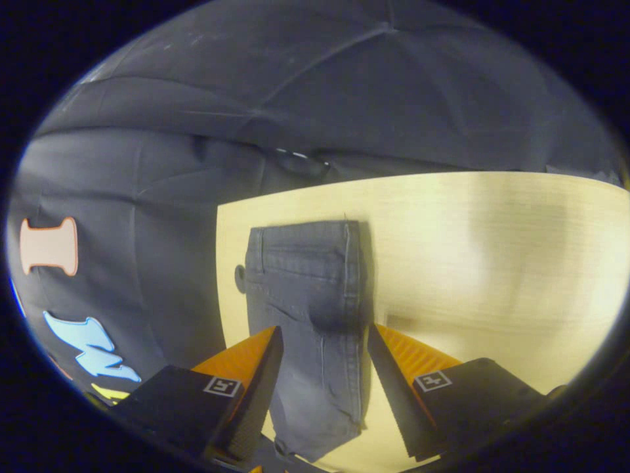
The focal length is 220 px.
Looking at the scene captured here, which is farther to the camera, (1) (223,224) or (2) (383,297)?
(1) (223,224)

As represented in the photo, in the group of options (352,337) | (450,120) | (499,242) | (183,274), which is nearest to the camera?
(499,242)

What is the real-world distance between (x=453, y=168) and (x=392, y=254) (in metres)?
0.398

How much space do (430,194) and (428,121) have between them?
372 millimetres

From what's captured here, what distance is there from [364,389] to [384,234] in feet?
0.562

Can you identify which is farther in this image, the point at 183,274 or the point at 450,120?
the point at 183,274

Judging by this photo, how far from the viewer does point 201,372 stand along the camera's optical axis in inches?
2.81

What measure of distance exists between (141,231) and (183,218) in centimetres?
13.2

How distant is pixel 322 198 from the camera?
211 millimetres

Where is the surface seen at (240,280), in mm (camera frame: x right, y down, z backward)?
(-134, 89, -352)

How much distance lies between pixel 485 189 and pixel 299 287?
0.591ft

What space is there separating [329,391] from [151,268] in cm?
52.2

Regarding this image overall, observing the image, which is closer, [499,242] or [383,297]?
[499,242]

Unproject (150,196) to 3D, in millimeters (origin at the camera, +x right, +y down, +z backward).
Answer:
(-448, -125, -433)

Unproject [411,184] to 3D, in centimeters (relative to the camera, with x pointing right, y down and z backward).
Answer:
(7.3, -4.5, -14.4)

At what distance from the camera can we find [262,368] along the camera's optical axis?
86 mm

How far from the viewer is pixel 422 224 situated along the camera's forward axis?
13.5cm

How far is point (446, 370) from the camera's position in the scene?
0.060 metres

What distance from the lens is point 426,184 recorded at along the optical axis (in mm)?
135

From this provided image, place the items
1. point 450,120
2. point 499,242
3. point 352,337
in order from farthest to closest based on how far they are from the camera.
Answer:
point 450,120, point 352,337, point 499,242

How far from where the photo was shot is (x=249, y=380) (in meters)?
0.071

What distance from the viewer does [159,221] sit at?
0.447m

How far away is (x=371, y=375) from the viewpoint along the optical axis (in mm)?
152
